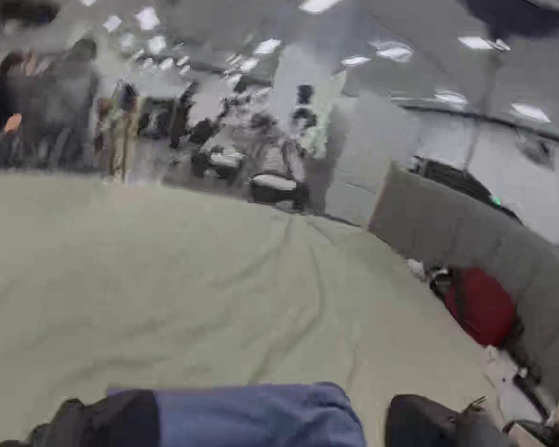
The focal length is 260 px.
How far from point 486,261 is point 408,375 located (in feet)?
2.009

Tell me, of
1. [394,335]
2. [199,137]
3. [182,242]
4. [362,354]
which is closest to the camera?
[362,354]

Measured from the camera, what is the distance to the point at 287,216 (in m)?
1.019

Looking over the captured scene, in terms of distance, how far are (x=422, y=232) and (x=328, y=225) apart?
394 mm

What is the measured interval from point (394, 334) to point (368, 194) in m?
3.150

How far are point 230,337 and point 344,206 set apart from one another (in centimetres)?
324.8

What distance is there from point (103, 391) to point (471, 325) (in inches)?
32.89

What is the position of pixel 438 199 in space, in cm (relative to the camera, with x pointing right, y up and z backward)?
(63.2, 12.0, -95.0)

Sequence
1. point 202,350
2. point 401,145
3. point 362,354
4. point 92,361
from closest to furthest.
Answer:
1. point 92,361
2. point 202,350
3. point 362,354
4. point 401,145

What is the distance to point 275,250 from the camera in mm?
660

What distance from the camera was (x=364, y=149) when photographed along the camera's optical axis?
125.70 inches

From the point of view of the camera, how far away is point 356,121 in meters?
3.056

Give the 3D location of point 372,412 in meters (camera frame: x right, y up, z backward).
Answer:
(0.123, -0.235, -0.264)

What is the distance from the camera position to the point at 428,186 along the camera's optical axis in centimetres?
100.7

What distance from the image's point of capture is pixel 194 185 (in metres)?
3.223

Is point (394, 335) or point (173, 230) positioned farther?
point (173, 230)

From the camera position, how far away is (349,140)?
3126 millimetres

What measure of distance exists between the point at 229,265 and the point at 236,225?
0.256 metres

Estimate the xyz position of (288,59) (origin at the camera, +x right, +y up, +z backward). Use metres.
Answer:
(0.212, 3.779, -5.410)

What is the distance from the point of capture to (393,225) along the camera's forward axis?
3.751 feet

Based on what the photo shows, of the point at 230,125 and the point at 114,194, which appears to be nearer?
the point at 114,194

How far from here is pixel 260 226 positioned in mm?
799

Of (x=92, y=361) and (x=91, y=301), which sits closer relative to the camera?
(x=92, y=361)
